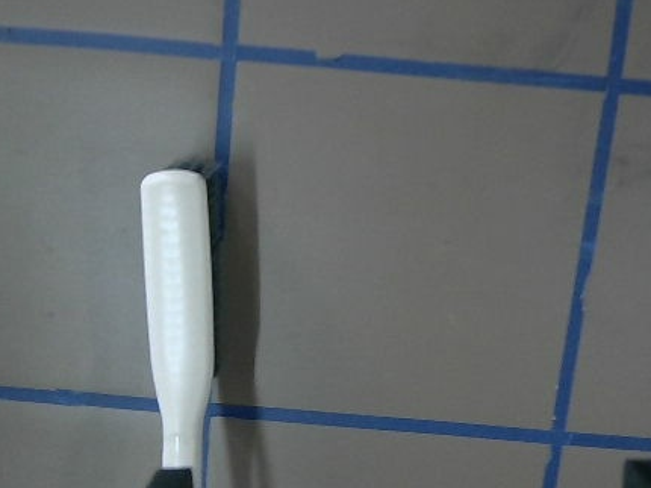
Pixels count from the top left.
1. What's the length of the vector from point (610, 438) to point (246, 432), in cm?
25.2
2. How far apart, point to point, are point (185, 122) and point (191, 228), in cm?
7.9
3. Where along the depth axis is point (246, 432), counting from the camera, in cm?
48.9
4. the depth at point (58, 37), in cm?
44.2
